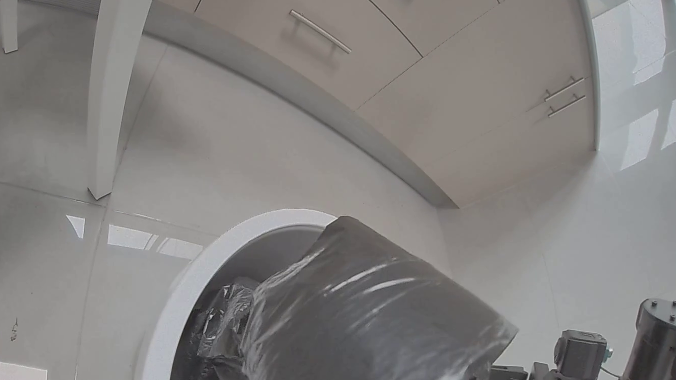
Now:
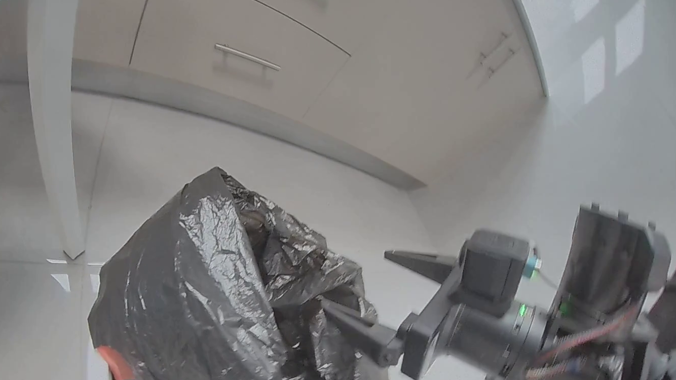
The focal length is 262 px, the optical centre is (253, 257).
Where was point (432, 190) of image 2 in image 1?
[463, 215]
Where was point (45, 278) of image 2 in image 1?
[60, 217]
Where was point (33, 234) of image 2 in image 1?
[57, 165]
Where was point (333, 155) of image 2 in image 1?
[376, 155]
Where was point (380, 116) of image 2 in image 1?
[435, 127]
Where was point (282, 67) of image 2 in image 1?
[352, 52]
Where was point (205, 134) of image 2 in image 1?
[256, 102]
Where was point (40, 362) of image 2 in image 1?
[39, 305]
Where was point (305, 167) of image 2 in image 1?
[348, 160]
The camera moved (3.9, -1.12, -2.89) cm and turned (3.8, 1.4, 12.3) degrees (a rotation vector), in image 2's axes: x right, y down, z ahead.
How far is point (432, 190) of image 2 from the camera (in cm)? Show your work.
In image 1: (463, 215)
Lens distortion: too large to triangulate
Depth ≈ 103.6 cm
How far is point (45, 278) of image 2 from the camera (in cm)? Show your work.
In image 1: (60, 217)
Lens distortion: too large to triangulate
Depth ≈ 31.8 cm
